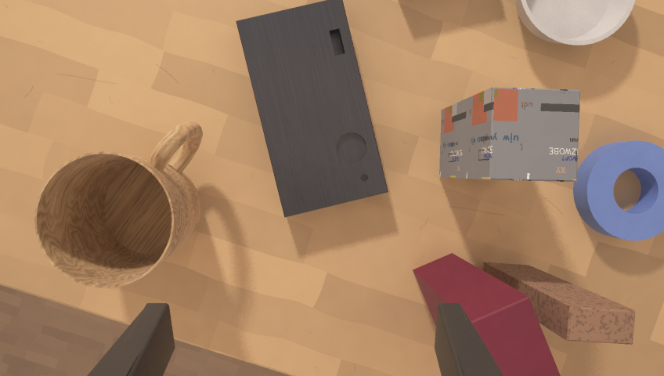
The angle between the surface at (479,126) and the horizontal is 90 deg.
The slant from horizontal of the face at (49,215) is 89 deg.
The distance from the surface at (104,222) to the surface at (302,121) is 15.1 cm.
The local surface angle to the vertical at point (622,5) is 16 deg.
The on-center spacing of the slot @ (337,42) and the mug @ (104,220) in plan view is 16.8 cm.
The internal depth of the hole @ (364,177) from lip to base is 0.3 cm.
